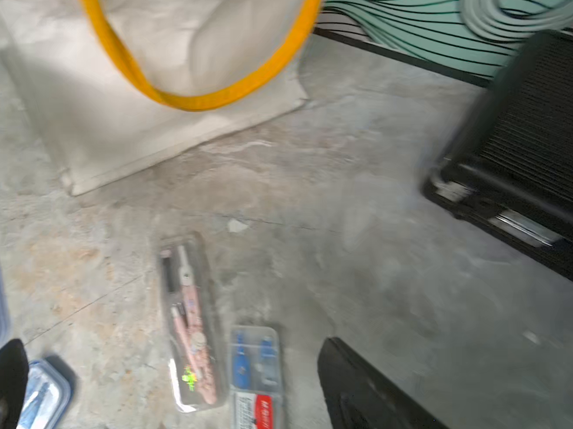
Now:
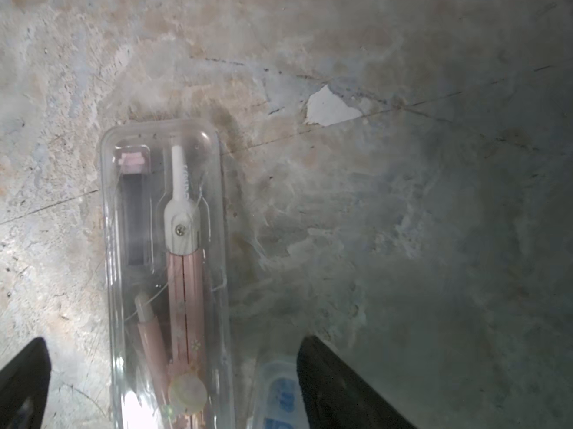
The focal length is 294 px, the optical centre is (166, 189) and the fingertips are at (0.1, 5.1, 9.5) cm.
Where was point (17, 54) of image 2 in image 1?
[116, 223]
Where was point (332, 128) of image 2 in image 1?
[239, 232]
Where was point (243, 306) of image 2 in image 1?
[217, 309]
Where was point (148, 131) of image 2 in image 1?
[170, 242]
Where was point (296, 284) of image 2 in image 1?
[238, 296]
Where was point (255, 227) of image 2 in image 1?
[216, 275]
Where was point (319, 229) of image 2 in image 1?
[242, 271]
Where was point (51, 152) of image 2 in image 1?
[131, 258]
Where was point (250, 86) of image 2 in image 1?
[205, 222]
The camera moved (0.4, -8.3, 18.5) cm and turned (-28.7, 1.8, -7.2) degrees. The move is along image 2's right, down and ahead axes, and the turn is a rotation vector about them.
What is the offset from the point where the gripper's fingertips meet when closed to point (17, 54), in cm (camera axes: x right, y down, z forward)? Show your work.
Same point in image 1: (116, 223)
Lens distortion: small
Without the rotation = (116, 223) rotated by (28.7, -1.8, 7.2) degrees = (108, 62)
Parallax in x = 108 - 17 = 91 px
Pixels from centre = 108 - 166 = -58 px
Depth = (focal length * move right - pixels from centre * move ahead) / parallax = (294 * 0.4 - (-58) * 18.5) / 91 = (117.6 - (-1073)) / 91 = 1190.6 / 91 = 13.1 cm
Right of the camera ~ -6.7 cm
Down from the camera ~ -5.7 cm
From the fingertips = (right, down, depth) - fingertips = (-6.7, -5.7, 13.1) - (0.1, 5.1, 9.5) = (-6.8, -10.8, 3.6) cm
Would the fingertips close on that exact spot? no
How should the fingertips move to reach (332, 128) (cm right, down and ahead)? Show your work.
Same point in image 1: (239, 232)
Lens distortion: small
Without the rotation = (239, 232) rotated by (28.7, -1.8, 7.2) degrees = (236, 89)
Parallax in x = 236 - 332 = -96 px
Pixels from centre = 236 - 166 = 70 px
Depth = (focal length * move right - pixels from centre * move ahead) / parallax = (294 * 0.4 - 70 * 18.5) / (-96) = (117.6 - 1295) / (-96) = -1177.4 / (-96) = 12.3 cm
Right of the camera ~ 6.9 cm
Down from the camera ~ -2.4 cm
From the fingertips = (right, down, depth) - fingertips = (6.9, -2.4, 12.3) - (0.1, 5.1, 9.5) = (6.8, -7.5, 2.8) cm
Would the fingertips close on that exact spot? no
